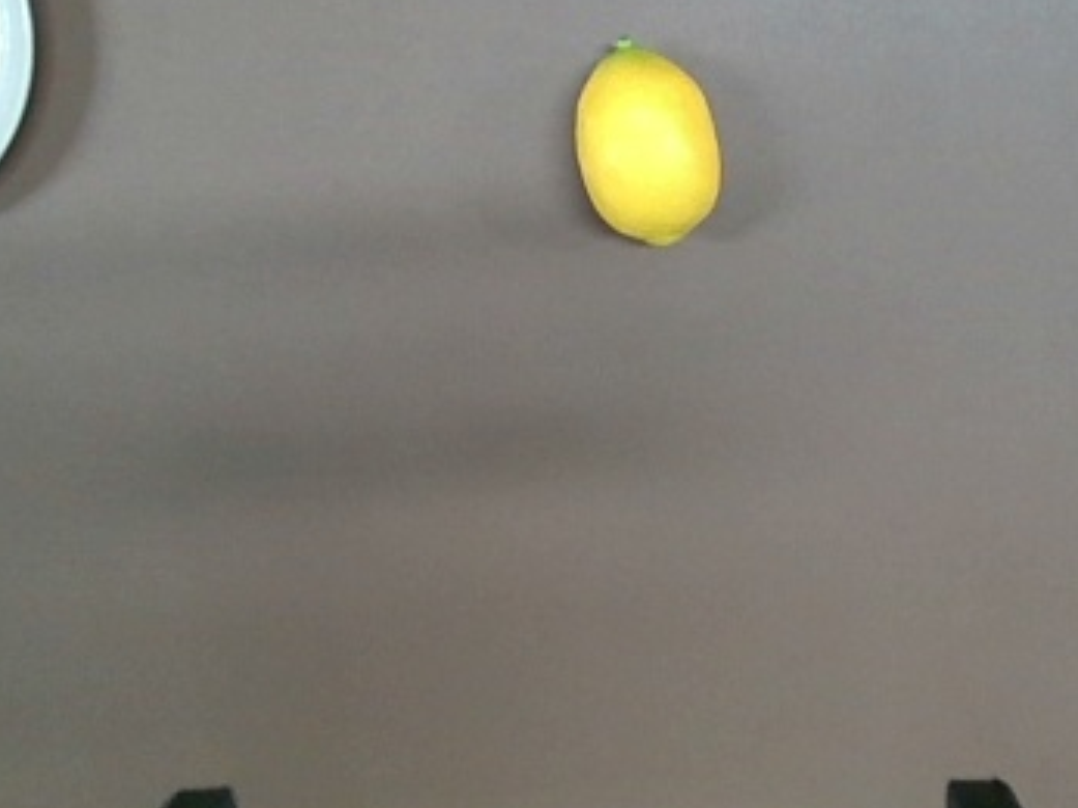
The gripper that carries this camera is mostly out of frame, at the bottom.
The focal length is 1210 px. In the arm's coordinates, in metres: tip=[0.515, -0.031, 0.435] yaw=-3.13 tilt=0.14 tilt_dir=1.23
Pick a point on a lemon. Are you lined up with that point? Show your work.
Lemon: pixel (650, 156)
Where the gripper would land: (688, 261)
Error right in the picture ≈ -0.014 m
Error up in the picture ≈ 0.055 m
Picture right, in the arm's axes = (cos(yaw), sin(yaw)) = (cos(-3.13), sin(-3.13)) = (-1.000, -0.012)
Picture up, in the arm's axes = (-sin(yaw), cos(yaw)) = (0.012, -1.000)
Move = error right × picture right + error up × picture up = -0.014 × (-1.000, -0.012) + 0.055 × (0.012, -1.000) = (0.015, -0.055) m
New position = tip + move = (0.515, -0.031) + (0.015, -0.055) = (0.530, -0.086) m
Length of the move = √(0.015² + (-0.055)²) = 0.057 m
Lined up (within 0.02 m)? 0.057 ≥ 0.02, so no
